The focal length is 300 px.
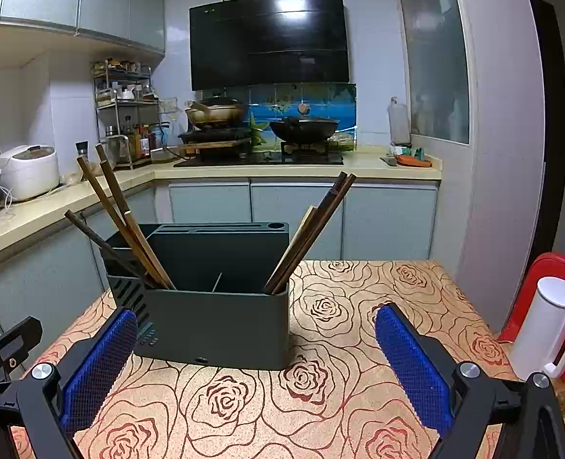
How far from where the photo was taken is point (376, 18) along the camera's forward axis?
1276 mm

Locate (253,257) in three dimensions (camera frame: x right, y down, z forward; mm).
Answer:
(-32, 30, 322)

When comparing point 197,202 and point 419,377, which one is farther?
point 197,202

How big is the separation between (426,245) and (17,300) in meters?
1.419

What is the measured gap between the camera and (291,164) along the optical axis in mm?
1145

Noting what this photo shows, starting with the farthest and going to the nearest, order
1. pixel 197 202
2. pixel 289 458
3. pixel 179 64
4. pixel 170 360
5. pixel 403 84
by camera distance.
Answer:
pixel 179 64
pixel 403 84
pixel 197 202
pixel 170 360
pixel 289 458

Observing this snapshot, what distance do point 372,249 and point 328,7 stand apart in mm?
1212

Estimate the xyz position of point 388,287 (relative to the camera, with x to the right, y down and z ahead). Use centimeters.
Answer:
(18.8, 10.2, 49.7)

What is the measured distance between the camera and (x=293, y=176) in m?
1.118

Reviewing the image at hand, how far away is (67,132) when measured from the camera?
3.428 feet

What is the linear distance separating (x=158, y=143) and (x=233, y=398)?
152.9 cm

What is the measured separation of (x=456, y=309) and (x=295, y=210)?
80.9 cm

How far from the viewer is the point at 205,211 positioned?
122.0 cm

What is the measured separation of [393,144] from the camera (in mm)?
1444

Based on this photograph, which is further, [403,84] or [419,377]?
[403,84]

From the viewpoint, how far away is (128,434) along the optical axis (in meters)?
0.222

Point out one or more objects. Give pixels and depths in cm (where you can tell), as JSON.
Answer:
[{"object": "holder", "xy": [220, 320], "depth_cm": 30.3}, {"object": "white kettle", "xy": [548, 325]}]

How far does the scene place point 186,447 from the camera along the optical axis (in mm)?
221
